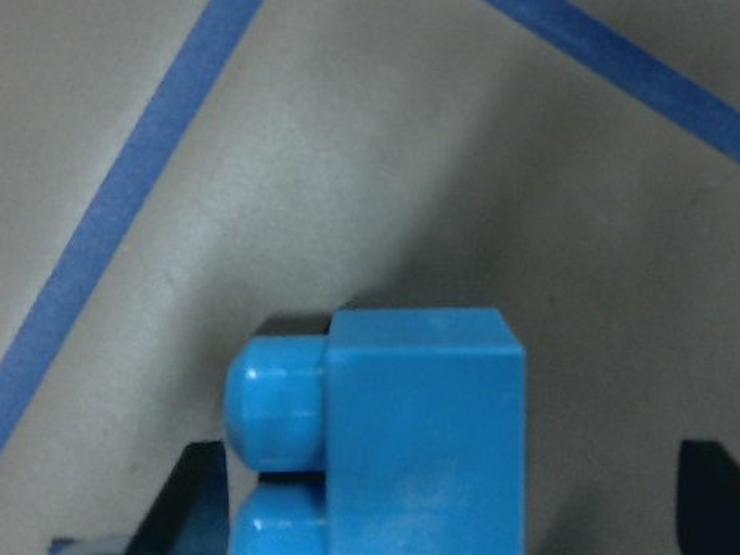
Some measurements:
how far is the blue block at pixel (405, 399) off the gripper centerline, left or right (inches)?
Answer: Left by 0.4 inches.
